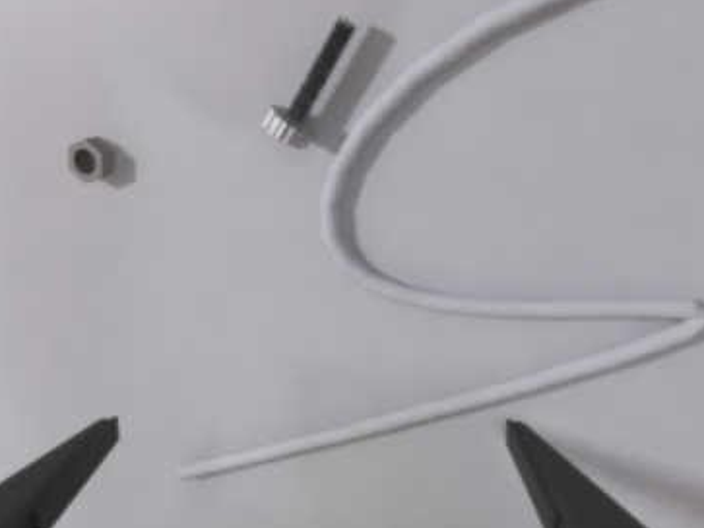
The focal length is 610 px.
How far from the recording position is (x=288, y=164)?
18.5cm

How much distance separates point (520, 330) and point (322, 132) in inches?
3.25

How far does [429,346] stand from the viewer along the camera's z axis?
0.624 feet

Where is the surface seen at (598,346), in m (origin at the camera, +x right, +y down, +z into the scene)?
(0.071, 0.024, 0.175)

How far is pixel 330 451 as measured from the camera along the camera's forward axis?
214 mm

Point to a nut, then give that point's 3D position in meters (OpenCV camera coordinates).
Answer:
[82,160], at (-0.089, -0.034, 0.203)

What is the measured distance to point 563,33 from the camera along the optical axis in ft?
0.50

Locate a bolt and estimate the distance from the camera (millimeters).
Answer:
[295,117], 170 millimeters

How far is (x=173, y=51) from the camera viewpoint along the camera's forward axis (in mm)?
184

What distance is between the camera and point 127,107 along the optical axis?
0.640 feet

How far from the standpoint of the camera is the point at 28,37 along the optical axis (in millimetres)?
198

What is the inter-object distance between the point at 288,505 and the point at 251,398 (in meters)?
0.04

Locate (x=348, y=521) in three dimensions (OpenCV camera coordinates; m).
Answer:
(-0.001, 0.093, 0.222)

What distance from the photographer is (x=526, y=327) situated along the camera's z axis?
0.587 ft
